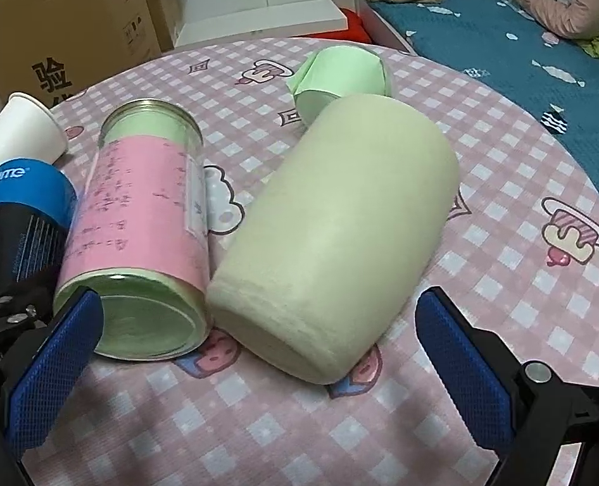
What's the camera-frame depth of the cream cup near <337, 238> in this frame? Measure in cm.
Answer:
13.0 centimeters.
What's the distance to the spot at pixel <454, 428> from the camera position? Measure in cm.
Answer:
14.2 centimeters.
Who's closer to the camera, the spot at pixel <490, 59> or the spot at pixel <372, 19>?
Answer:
The spot at pixel <490, 59>.
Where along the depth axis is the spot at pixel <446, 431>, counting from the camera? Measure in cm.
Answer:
14.2 centimeters.
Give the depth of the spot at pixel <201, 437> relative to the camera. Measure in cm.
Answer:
15.0 centimeters.
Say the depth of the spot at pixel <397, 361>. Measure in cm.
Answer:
16.5 centimeters.
